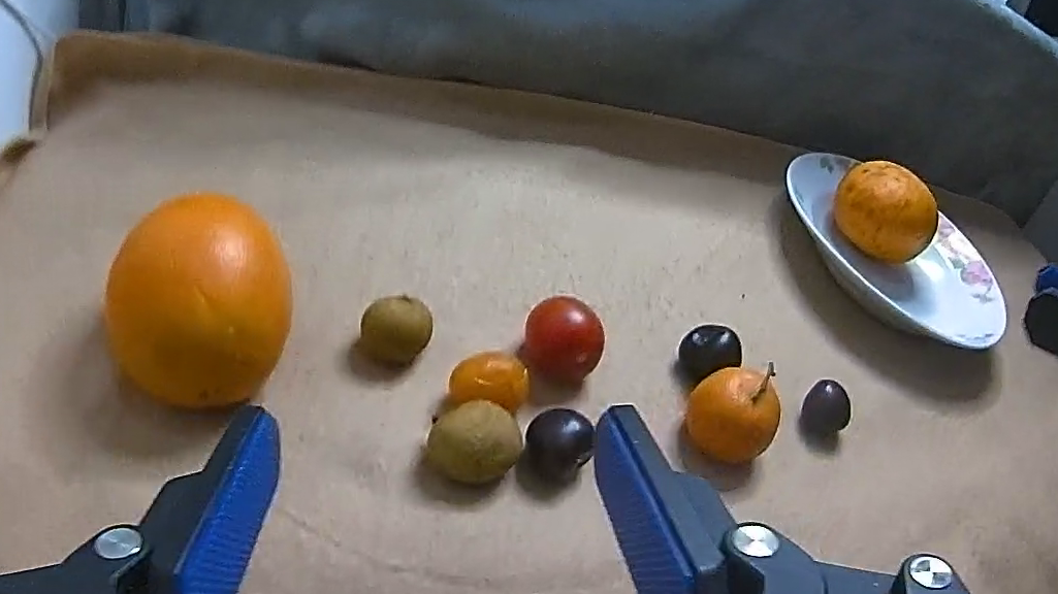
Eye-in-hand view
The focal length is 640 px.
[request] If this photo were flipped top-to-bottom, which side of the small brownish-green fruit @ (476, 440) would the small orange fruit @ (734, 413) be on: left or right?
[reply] right
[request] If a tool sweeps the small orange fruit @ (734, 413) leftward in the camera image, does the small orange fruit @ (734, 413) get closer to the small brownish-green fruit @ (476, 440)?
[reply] yes
